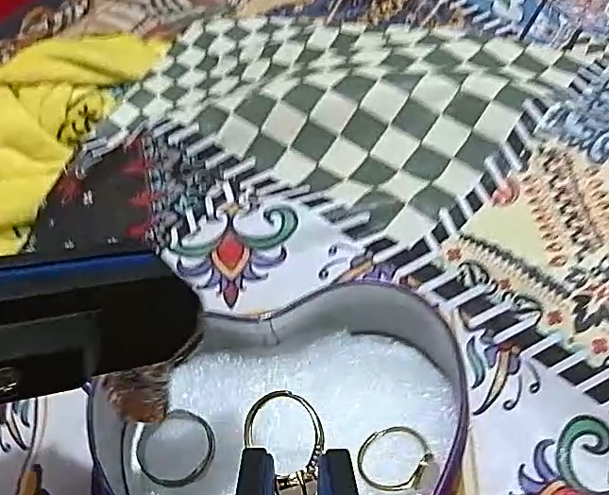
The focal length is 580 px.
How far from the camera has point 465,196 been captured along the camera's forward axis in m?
0.210

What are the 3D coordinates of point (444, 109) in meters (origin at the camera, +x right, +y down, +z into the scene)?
(0.056, -0.057, 0.227)

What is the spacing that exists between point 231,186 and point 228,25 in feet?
0.567

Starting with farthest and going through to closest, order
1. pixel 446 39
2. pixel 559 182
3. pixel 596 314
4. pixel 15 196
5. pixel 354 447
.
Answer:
pixel 15 196
pixel 446 39
pixel 559 182
pixel 596 314
pixel 354 447

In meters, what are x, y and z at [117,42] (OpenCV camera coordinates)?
(-0.158, -0.180, 0.464)

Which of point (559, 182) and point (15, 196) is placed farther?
point (15, 196)

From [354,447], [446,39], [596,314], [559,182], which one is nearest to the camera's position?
[354,447]

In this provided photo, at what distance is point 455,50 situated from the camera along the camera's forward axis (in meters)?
0.254

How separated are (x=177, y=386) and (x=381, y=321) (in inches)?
2.43

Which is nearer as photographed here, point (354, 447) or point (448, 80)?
point (354, 447)

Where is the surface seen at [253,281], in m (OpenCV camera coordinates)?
(-0.018, 0.012, 0.206)

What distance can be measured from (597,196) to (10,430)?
231 mm

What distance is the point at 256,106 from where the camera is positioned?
245 millimetres

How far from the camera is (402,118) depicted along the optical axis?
23.1 centimetres

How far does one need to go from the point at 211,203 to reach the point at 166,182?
2.8cm

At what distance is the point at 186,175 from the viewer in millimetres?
248

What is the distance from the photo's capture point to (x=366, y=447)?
0.471ft

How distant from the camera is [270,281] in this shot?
205mm

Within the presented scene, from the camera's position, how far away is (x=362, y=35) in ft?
0.982

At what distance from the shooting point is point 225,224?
0.219m

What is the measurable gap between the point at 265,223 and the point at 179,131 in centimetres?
6.7

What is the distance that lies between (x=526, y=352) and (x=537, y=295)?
2.0 cm
